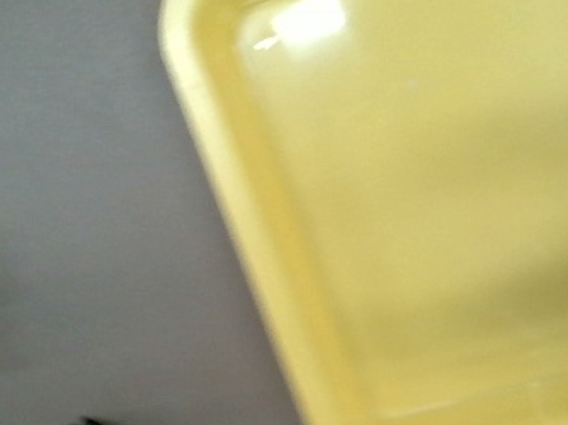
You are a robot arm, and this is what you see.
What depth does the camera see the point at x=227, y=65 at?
315 mm
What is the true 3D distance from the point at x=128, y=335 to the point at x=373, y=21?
206 mm
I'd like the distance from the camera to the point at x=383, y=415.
342 mm
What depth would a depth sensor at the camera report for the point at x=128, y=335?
365 mm
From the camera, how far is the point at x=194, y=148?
334 mm
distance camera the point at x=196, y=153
335 mm
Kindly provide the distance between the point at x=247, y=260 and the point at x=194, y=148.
62 mm
